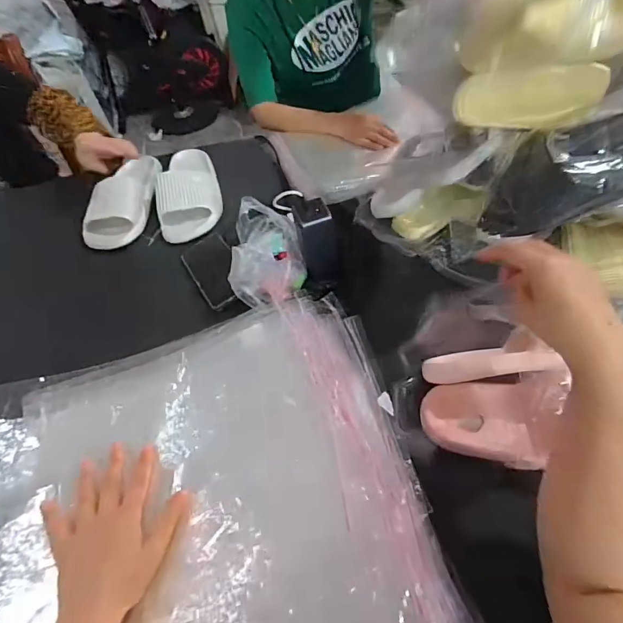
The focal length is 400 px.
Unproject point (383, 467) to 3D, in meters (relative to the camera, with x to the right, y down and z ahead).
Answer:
(0.077, 0.160, 0.420)

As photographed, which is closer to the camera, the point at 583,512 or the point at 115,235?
the point at 583,512

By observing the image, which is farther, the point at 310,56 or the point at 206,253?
the point at 310,56

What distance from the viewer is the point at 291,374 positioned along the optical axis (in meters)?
0.504

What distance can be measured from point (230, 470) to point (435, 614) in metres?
0.244

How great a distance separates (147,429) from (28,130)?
39.49 inches

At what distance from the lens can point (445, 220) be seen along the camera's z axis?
0.641 m

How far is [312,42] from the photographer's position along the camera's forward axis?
96.3cm

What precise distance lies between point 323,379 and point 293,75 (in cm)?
87.4

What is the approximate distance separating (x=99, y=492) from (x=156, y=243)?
45.3 cm

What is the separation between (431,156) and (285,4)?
579mm

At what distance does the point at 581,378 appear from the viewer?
29.4 cm

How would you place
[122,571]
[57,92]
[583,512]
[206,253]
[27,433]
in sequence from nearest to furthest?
[583,512] < [122,571] < [27,433] < [206,253] < [57,92]

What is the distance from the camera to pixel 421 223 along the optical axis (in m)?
0.677

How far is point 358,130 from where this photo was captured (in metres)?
0.856

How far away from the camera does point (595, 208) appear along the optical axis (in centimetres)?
50.5

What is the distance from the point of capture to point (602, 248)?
52.4 centimetres

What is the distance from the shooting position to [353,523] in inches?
16.33

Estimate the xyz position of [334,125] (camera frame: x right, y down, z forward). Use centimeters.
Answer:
(5.6, -42.5, 87.6)

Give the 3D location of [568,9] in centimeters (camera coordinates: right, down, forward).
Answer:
(24.4, -28.6, 33.7)

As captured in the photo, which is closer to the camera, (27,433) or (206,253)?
(27,433)

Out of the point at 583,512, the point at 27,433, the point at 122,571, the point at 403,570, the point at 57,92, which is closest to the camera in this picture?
the point at 583,512

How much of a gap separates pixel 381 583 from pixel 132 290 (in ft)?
2.156
